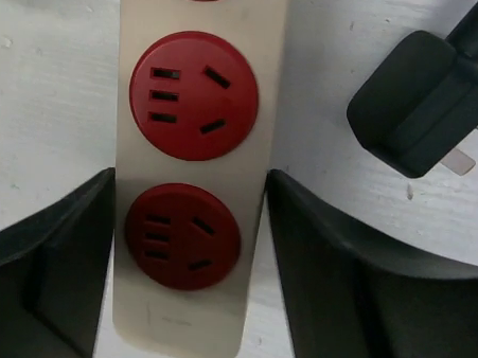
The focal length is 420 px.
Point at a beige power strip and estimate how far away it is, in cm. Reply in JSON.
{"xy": [186, 318], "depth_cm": 14.5}
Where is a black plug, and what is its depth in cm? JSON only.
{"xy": [428, 95], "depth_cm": 10.9}
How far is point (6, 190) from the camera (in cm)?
19.6
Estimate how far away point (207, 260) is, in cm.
13.4
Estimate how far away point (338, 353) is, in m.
0.08
